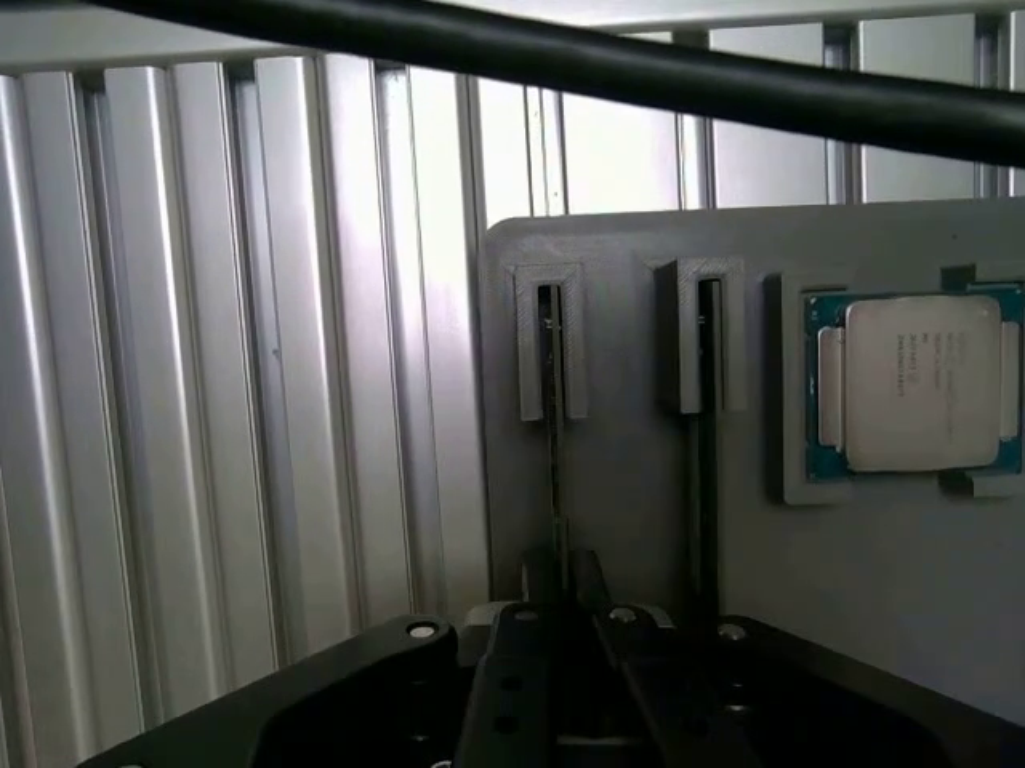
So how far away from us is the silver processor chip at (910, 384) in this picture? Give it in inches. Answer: 5.9 inches
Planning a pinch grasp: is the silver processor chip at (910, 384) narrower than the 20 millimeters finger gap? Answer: no
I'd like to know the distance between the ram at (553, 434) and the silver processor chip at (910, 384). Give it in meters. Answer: 0.087 meters
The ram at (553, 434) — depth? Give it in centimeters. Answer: 15.4 centimeters
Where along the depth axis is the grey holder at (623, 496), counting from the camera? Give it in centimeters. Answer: 16.7 centimeters
